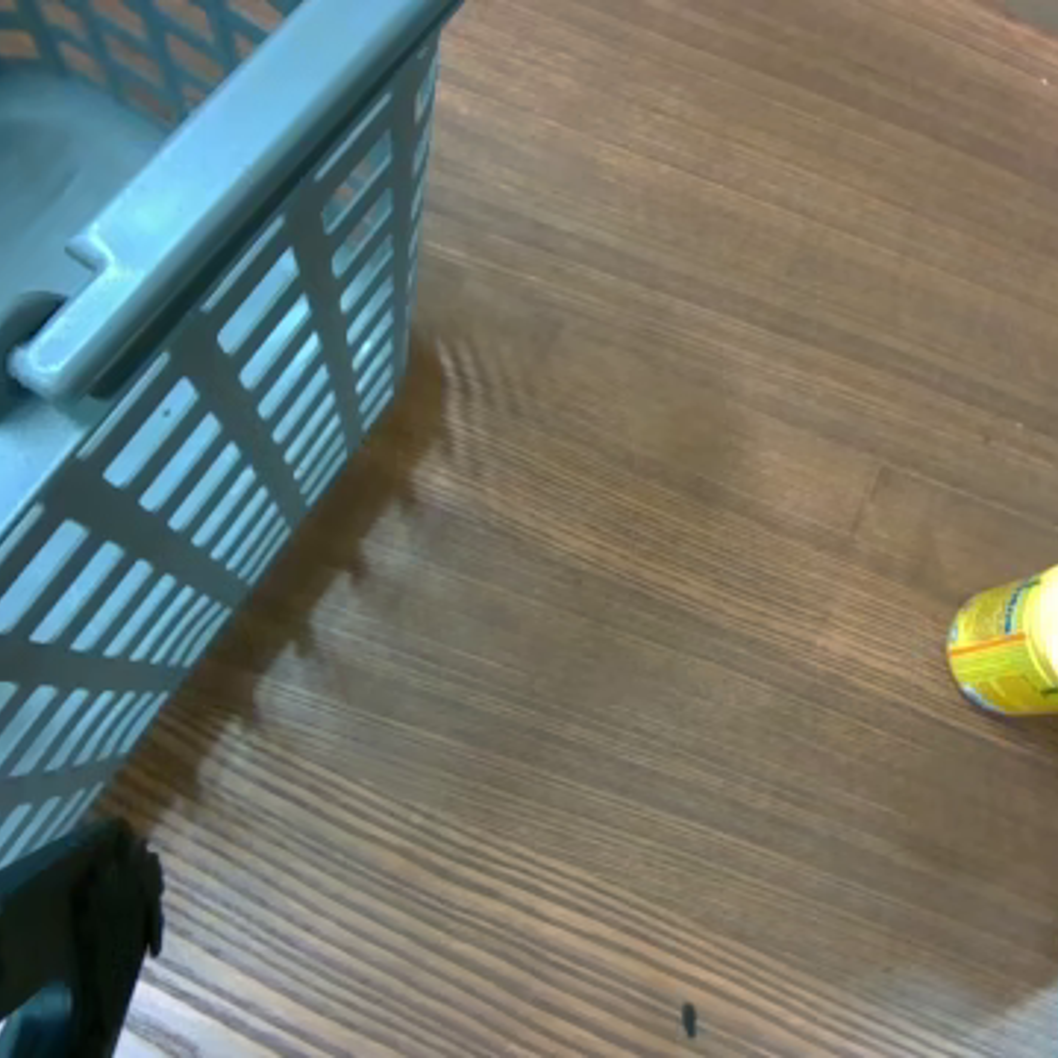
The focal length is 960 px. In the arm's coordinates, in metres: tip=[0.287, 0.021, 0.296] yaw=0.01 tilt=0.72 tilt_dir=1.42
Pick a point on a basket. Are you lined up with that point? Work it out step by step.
Basket: at (51, 304)
Going straight down, the gripper lands at: (523, 802)
Error right in the picture: about -0.076 m
Error up in the picture: about 0.071 m
Picture right, in the arm's axes = (cos(yaw), sin(yaw)) = (cos(0.01), sin(0.01)) = (1.000, 0.010)
Picture up, in the arm's axes = (-sin(yaw), cos(yaw)) = (-0.010, 1.000)
Move = error right * picture right + error up * picture up = -0.076 * (1.000, 0.010) + 0.071 * (-0.010, 1.000) = (-0.077, 0.070) m
Target = tip + move = (0.287, 0.021) + (-0.077, 0.070) = (0.210, 0.091) m
Distance to move = sqrt((-0.077)^2 + 0.070^2) = 0.104 m
Lined up (within 0.02 m)? 0.104 >= 0.02, so no
